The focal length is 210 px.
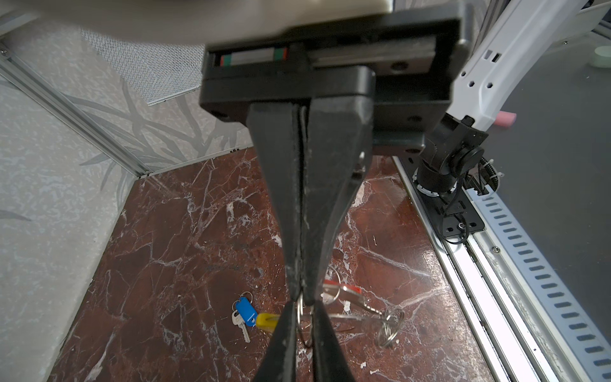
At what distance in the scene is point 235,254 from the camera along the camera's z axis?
42.8 cm

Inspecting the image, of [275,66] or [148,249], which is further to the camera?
[148,249]

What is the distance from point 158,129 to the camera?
0.612 m

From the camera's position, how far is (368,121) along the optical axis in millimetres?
70

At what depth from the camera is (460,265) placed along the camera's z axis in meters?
0.324

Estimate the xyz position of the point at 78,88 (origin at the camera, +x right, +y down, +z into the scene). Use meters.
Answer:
(-0.535, -0.225, 0.506)

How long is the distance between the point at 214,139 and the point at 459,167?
62.5 centimetres

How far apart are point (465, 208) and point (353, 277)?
216mm

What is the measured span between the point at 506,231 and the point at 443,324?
0.561ft

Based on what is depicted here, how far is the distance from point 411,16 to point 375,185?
0.387 m

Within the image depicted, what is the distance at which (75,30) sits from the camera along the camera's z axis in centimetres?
42.9

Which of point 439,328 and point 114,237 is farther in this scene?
point 114,237

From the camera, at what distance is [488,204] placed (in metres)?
0.359

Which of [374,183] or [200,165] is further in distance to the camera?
[200,165]

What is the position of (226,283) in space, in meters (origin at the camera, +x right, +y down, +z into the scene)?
(-0.145, 0.162, 0.399)

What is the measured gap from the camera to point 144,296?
0.427 m

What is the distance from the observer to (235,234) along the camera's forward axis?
45.3 centimetres
